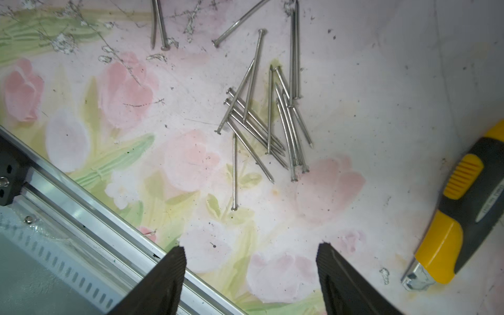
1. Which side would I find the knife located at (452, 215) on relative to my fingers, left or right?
Right.
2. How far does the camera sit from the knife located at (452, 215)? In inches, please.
5.6 inches.
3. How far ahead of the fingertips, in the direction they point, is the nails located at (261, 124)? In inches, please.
3.9 inches.
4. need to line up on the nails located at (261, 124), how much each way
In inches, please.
Right: 0.4 inches / up: 1.5 inches.
